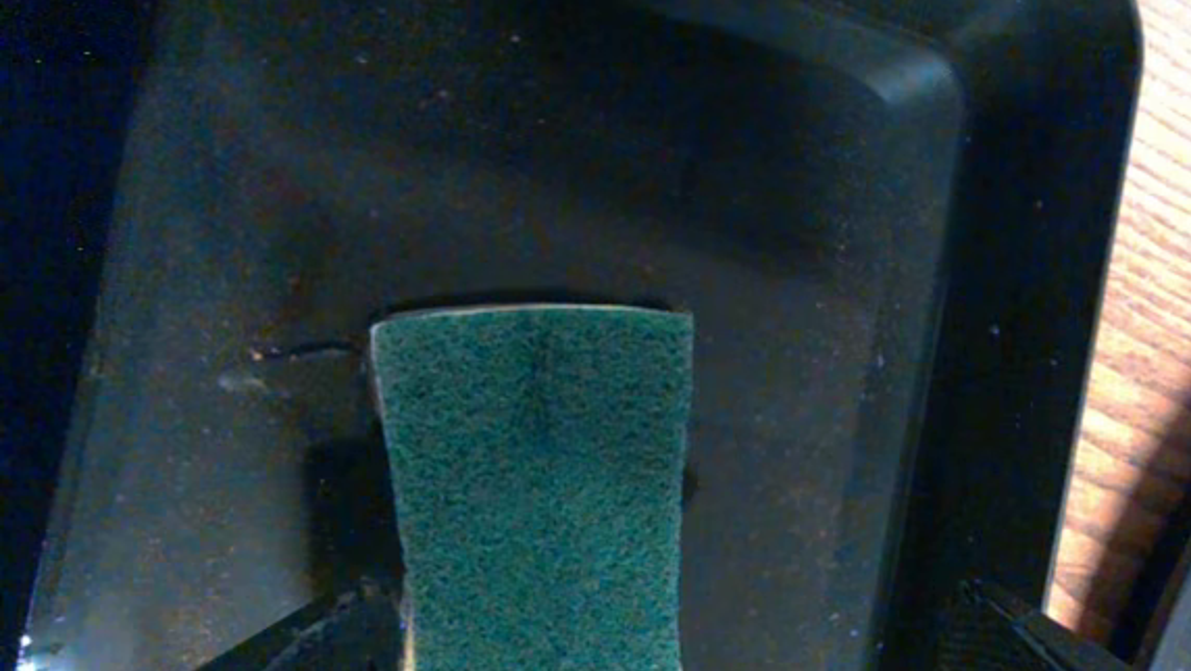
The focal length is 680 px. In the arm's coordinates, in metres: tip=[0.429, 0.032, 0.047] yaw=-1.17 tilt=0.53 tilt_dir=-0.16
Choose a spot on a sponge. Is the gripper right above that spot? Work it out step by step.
Sponge: pixel (534, 394)
Where the gripper would land: (616, 554)
Error right in the image ≈ -0.016 m
Error up in the image ≈ 0.029 m
Image right, in the arm's axes = (cos(yaw), sin(yaw)) = (cos(-1.17), sin(-1.17)) = (0.390, -0.921)
Image up, in the arm's axes = (-sin(yaw), cos(yaw)) = (0.921, 0.390)
Move = error right × image right + error up × image up = -0.016 × (0.390, -0.921) + 0.029 × (0.921, 0.390) = (0.020, 0.026) m
New position = tip + move = (0.429, 0.032) + (0.020, 0.026) = (0.449, 0.058) m
Length of the move = √(0.020² + 0.026²) = 0.033 m
Lined up (within 0.02 m)? 0.033 ≥ 0.02, so no
